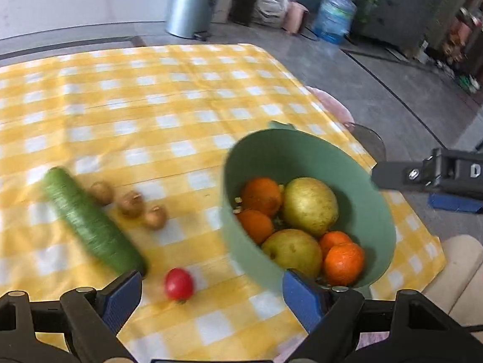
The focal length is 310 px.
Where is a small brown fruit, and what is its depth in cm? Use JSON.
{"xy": [132, 205], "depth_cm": 31.0}
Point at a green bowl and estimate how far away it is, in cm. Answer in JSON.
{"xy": [284, 153], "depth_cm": 36.3}
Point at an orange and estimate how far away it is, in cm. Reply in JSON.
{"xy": [344, 261], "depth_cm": 27.4}
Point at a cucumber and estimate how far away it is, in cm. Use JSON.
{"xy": [97, 231], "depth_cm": 26.6}
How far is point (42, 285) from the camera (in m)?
0.253
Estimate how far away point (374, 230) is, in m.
0.320
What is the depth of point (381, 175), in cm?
19.0
